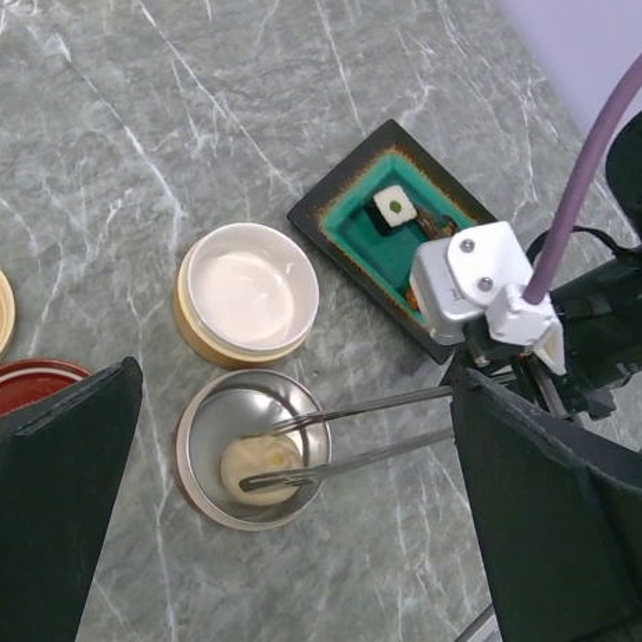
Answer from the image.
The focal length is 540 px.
How wide is the cream bowl near (x=186, y=311), for grasping purposes in cm? -> Looks like 11.7 cm.
Let me know the depth of the bench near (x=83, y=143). Use cm. -> I'd estimate 47.2 cm.
Please give distance of the white cube near (x=394, y=207) from the bench. Use cm. -> Estimated: 29.7 cm.
How far into the scene is the steel bowl near (x=190, y=455), counting from the camera in cm? -> 39.7 cm from the camera.
If you measured from the camera, would the cream bowl near (x=186, y=311) or the white cube be closer? -> The cream bowl sits closer.
